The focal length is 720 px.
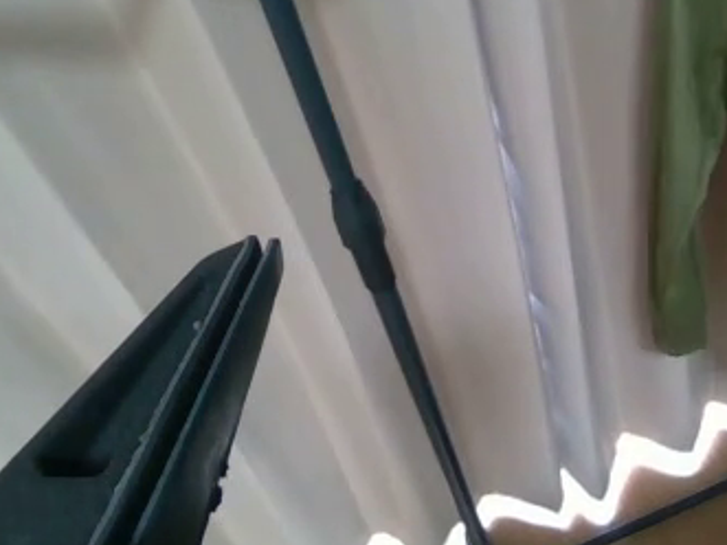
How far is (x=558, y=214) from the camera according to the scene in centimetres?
74.7

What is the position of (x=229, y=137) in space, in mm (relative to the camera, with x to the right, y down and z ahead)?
(-116, -121, 673)

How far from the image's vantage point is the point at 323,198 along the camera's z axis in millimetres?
734

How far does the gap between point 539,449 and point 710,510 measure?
0.324 m

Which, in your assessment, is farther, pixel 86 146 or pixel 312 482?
pixel 312 482

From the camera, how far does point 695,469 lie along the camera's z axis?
3.771 feet

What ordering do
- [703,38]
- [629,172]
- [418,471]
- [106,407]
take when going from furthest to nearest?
[418,471] → [629,172] → [703,38] → [106,407]

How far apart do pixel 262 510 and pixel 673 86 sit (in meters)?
0.772

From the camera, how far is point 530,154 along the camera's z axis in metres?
0.704

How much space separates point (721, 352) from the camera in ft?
3.404

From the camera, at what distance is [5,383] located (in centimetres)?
82.2

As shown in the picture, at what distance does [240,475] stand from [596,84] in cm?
66.3

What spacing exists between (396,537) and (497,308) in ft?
1.761

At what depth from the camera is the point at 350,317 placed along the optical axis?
828 millimetres

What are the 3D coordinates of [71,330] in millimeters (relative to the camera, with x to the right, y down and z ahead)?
(-299, 61, 810)

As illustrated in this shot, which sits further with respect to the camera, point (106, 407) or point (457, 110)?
point (457, 110)

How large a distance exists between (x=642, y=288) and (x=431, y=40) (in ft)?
1.527

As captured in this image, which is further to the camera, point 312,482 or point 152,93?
point 312,482

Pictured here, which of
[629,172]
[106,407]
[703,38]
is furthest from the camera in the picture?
[629,172]

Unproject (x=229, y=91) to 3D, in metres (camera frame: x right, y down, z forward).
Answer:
(-0.108, -0.150, 0.627)

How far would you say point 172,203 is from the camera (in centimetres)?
72.6

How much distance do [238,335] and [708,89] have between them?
25.07 inches

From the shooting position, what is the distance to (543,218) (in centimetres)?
75.6
